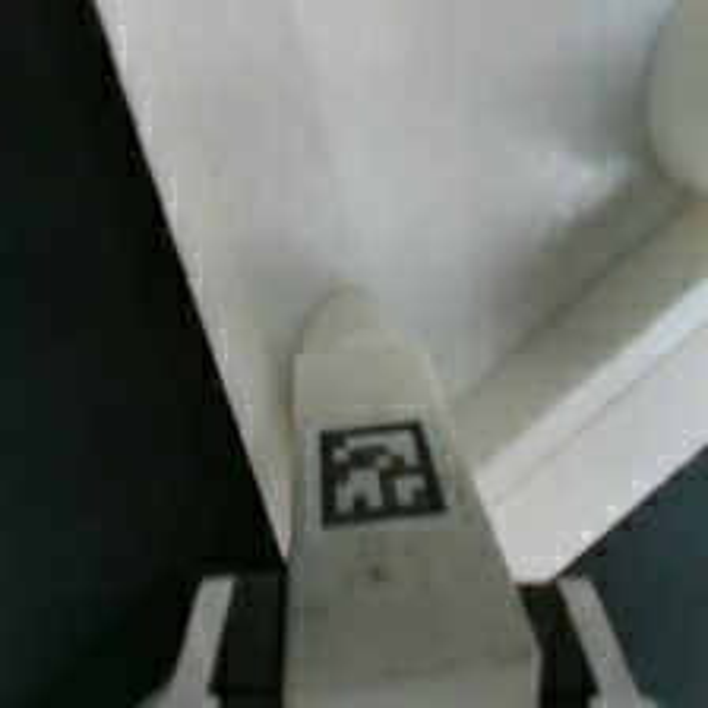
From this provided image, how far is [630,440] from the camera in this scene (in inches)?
5.28

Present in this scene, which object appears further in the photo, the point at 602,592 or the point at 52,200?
the point at 602,592

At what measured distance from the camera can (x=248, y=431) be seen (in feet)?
0.392

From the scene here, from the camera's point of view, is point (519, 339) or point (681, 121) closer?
point (681, 121)

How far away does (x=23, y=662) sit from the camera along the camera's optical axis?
0.150m

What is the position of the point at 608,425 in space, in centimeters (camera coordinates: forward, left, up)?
(13.3, -6.6, -1.1)

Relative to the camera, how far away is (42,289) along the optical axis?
132 mm

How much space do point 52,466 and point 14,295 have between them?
2.8 centimetres

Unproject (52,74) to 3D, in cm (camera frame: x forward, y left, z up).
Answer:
(12.4, 7.6, 3.8)

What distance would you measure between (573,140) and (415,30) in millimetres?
50

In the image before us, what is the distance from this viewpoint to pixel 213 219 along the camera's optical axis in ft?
0.391

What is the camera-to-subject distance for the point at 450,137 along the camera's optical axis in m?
0.139

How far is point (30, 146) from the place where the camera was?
4.95 inches

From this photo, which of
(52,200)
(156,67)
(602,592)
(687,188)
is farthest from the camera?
(602,592)

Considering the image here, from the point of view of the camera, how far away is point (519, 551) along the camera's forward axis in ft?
0.444

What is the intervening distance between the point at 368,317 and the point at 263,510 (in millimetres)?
50

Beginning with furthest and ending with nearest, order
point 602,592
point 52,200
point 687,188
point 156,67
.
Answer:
point 602,592, point 687,188, point 52,200, point 156,67

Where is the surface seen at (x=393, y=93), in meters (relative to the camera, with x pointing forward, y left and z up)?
(0.135, -0.009, 0.039)

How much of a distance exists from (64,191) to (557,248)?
13.7 centimetres

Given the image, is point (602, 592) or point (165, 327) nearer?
point (165, 327)

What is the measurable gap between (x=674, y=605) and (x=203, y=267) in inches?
7.11

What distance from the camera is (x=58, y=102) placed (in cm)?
12.5

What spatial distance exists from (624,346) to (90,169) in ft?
0.464
